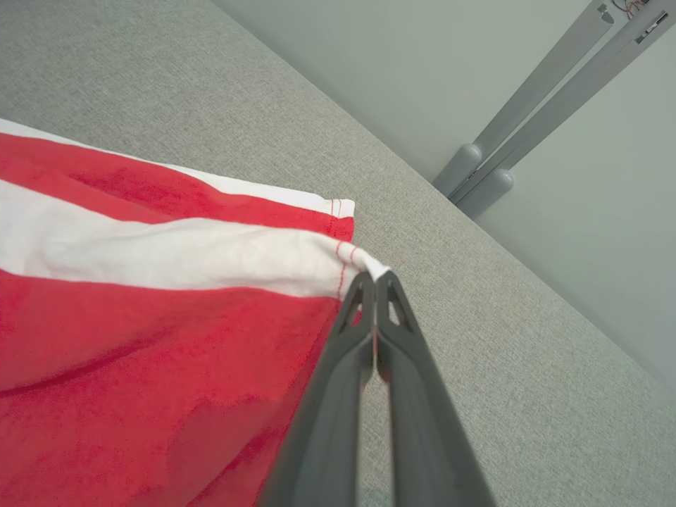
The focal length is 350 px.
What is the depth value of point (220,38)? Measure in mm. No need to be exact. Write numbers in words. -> three hundred thirty-one millimetres
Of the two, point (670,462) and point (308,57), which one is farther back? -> point (308,57)
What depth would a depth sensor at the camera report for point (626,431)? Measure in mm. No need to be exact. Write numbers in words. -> two hundred seventy-five millimetres
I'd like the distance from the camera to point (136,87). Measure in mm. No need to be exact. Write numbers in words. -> two hundred seventy-three millimetres
